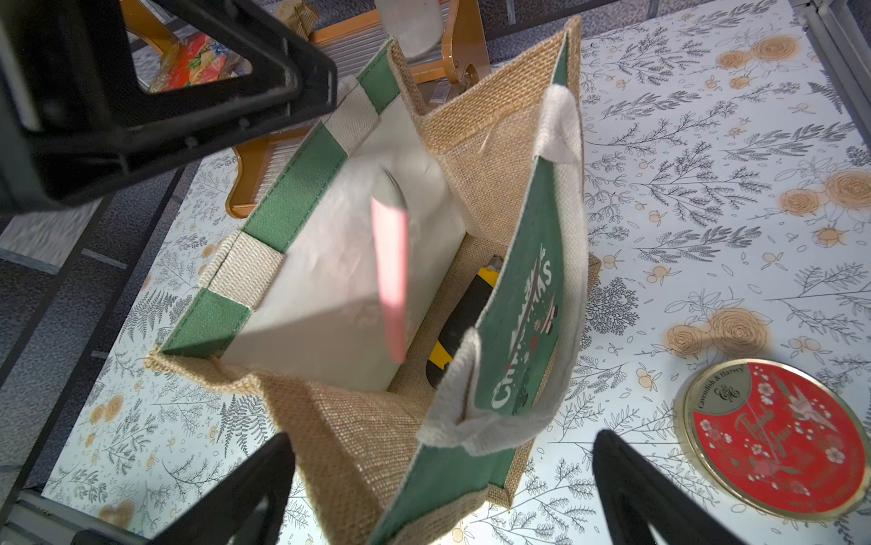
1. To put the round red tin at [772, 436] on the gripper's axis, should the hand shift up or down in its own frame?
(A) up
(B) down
B
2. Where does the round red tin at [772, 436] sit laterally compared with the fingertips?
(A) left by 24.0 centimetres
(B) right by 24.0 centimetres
B
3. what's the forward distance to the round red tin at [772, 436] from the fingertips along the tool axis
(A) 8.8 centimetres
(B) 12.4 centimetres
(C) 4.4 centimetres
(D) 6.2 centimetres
A
